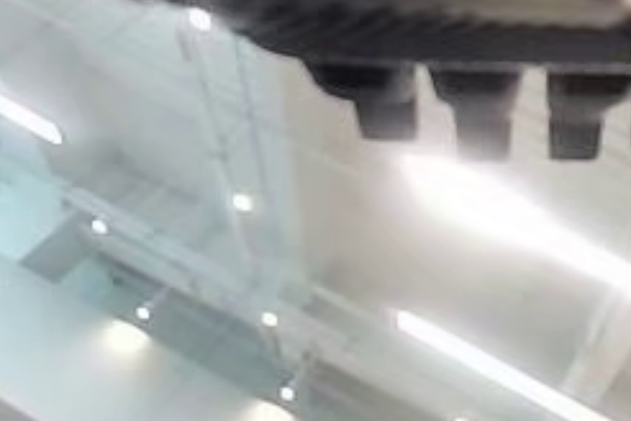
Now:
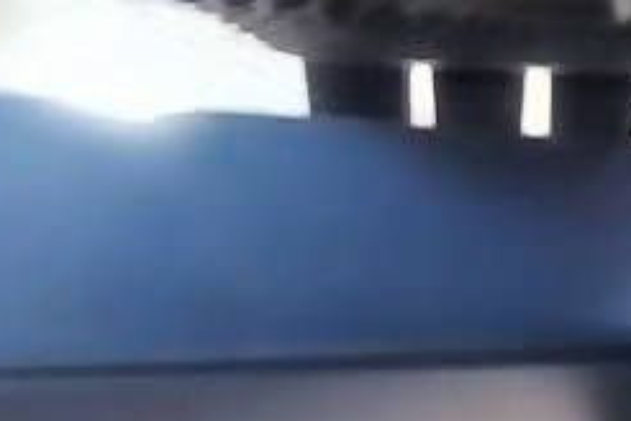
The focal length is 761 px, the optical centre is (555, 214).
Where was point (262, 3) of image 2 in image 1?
on the gripper
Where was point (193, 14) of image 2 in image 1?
on the gripper
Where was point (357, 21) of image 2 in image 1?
on the gripper
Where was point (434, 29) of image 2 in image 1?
on the gripper
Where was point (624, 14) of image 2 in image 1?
on the gripper
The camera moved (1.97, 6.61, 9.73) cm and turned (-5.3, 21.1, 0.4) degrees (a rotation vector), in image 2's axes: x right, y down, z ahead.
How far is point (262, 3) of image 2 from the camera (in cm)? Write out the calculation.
In image 1: it moves with the camera, so can't triangulate
Depth by eye ≈ 5.9 cm
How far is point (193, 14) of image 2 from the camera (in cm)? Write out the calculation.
In image 1: it moves with the camera, so can't triangulate
Depth by eye ≈ 6.0 cm
